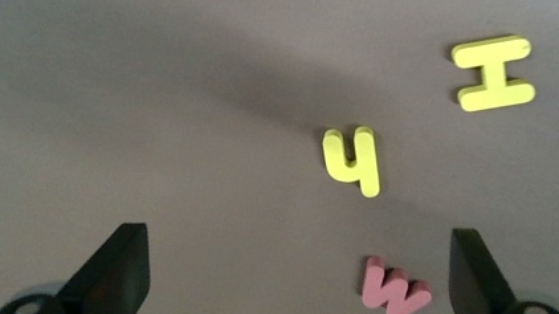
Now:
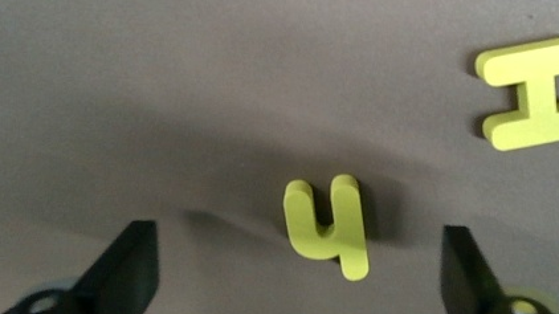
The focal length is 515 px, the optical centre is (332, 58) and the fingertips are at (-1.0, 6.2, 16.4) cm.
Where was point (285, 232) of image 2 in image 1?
[323, 162]
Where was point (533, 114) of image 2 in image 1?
[490, 87]
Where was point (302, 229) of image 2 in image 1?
[335, 162]
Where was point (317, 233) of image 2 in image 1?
[345, 165]
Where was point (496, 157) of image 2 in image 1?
[466, 116]
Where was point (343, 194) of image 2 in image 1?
[363, 139]
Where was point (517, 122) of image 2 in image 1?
[479, 92]
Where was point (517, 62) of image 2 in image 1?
[478, 53]
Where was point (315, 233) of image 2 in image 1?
[344, 165]
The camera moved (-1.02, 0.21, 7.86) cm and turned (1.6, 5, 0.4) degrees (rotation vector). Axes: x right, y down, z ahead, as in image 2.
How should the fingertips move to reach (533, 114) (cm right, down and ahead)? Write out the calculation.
In image 1: (490, 87)
Lens distortion: small
With the camera's turn undone = (490, 87) rotated by (-1.6, -5, -0.4) degrees = (442, 100)
Disparity in x = 442 − 533 = -91 px
Pixels from centre = 442 − 332 = 110 px
Depth = (focal length × move right − pixels from centre × move ahead) / disparity = (515 × (-1.02) − 110 × 7.86) / (-91) = (-525.3 − 864.6) / (-91) = -1389.9 / (-91) = 15.3 cm
Right of the camera = (x − centre x) × depth / focal length = (533 − 332) × 15.3 / 515 = 6.0 cm
Down from the camera = (y − centre y) × depth / focal length = (114 − 58) × 15.3 / 515 = 1.7 cm
From the fingertips = (right, down, depth) − fingertips = (6.0, 1.7, 15.3) − (-1.0, 6.2, 16.4) = (7.0, -4.5, -1.1) cm
Between the fingers? no
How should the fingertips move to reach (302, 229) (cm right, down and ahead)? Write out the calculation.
In image 1: (335, 162)
Lens distortion: small
With the camera's turn undone = (335, 162) rotated by (-1.6, -5, -0.4) degrees = (291, 178)
Disparity in y = 178 − 229 = -51 px
Pixels from centre = 178 − 58 = 120 px
Depth = (focal length × move down − pixels from centre × move ahead) / disparity = (515 × 0.21 − 120 × 7.86) / (-51) = (108.15 − 943.2) / (-51) = -835.05 / (-51) = 16.4 cm
Right of the camera = (x − centre x) × depth / focal length = (302 − 332) × 16.4 / 515 = -1.0 cm
Down from the camera = (y − centre y) × depth / focal length = (229 − 58) × 16.4 / 515 = 5.4 cm
From the fingertips = (right, down, depth) − fingertips = (-1.0, 5.4, 16.4) − (-1.0, 6.2, 16.4) = (0.0, -0.8, 0.0) cm
Between the fingers? yes
